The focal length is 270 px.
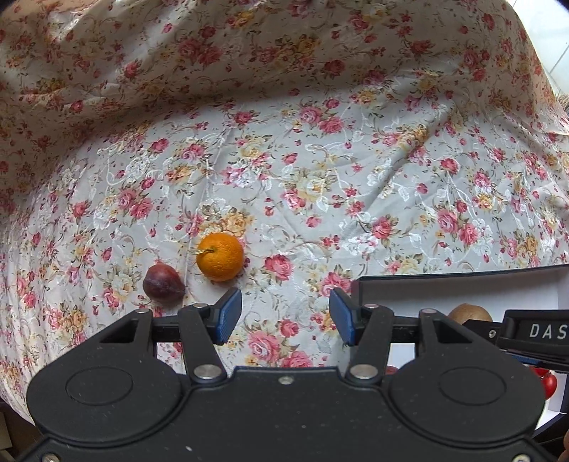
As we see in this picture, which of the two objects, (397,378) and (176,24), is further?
(176,24)

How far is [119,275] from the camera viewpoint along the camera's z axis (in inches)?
9.55

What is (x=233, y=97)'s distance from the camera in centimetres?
31.9

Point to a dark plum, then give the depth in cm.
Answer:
(163, 284), 21.3 cm

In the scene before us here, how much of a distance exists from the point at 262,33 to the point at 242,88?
0.297 feet

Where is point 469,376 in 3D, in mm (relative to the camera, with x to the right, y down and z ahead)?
(47, 38, 49)

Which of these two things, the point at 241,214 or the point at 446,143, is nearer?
the point at 241,214

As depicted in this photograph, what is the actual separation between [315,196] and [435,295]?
0.516 ft

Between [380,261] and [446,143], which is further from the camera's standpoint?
[446,143]

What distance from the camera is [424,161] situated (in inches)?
11.02

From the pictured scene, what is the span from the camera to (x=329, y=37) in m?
0.241

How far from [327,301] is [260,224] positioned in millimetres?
97

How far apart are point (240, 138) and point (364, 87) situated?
0.168 meters

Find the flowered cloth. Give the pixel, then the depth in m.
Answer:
(320, 160), 0.279 m

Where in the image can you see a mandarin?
(219,256)

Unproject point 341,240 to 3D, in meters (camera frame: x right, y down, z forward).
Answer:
(0.052, 0.009, 0.249)

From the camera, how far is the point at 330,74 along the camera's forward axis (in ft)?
0.958

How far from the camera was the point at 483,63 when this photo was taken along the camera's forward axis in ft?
0.771

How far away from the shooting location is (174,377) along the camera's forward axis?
54 millimetres

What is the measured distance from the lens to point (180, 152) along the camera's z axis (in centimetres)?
28.9
